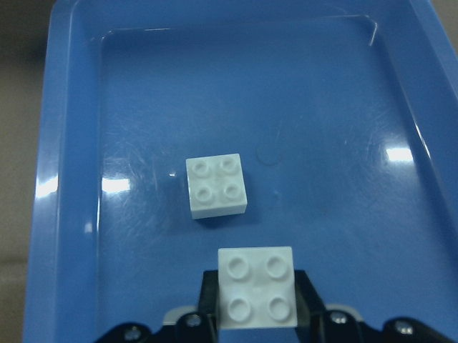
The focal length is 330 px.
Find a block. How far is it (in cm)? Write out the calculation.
Pixel: (255, 275)
Opposite edges: (256, 248), (258, 327)
Span in the image = √((258 - 256)² + (327 - 248)²) = 79 px
Real span ≈ 3.1 cm
Depth = focal length × real span / span in the image = 330 × 3.1 / 79 = 12.9 cm
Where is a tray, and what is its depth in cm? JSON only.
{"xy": [331, 96], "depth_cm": 24.3}
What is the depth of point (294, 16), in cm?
26.7
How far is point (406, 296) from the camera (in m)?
0.193
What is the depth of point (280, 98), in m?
0.240
